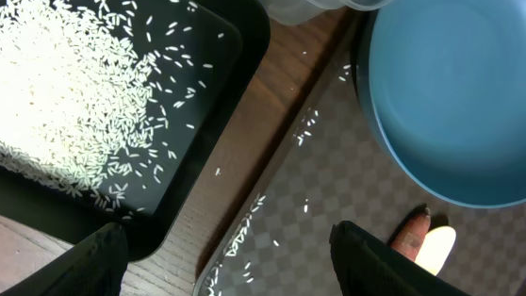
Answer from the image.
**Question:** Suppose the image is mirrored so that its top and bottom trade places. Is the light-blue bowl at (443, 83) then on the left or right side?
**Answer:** Right

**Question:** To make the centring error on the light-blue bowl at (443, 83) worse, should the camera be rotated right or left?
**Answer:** Left

